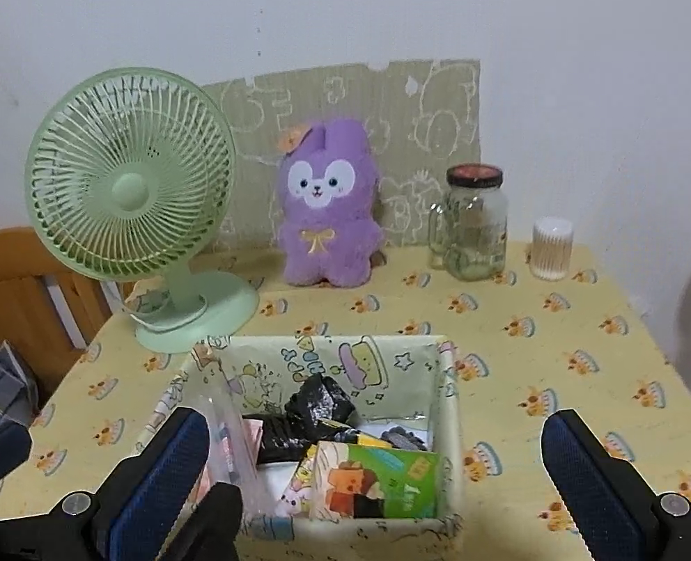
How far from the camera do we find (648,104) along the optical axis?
19.58 inches

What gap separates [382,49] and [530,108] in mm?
223

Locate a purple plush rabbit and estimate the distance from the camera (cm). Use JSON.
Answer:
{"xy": [327, 207], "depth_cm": 53.4}

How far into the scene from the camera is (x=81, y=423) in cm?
38.3

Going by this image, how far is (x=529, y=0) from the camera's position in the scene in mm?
457

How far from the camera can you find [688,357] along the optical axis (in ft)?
2.330

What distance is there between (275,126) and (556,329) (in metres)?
0.461

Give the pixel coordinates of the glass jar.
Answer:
(474, 225)

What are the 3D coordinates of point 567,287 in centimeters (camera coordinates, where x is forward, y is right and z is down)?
(50.6, 28.7, 0.7)

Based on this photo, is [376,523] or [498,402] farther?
[498,402]

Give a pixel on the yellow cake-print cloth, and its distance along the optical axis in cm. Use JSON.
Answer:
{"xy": [608, 346], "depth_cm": 39.3}

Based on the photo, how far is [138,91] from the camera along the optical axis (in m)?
0.328

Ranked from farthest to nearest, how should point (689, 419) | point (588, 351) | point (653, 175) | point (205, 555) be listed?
point (653, 175)
point (588, 351)
point (689, 419)
point (205, 555)

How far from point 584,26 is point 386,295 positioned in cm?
48.1

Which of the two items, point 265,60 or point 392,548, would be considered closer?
point 392,548

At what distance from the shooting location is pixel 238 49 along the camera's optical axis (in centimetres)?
53.2

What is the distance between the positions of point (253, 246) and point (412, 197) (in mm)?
262

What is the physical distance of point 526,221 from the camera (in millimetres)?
617

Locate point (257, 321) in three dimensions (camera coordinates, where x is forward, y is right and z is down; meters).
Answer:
(0.522, -0.109, 0.050)

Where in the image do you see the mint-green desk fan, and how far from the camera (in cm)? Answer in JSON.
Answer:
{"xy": [131, 193], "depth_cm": 34.5}

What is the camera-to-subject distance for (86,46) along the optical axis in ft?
1.724
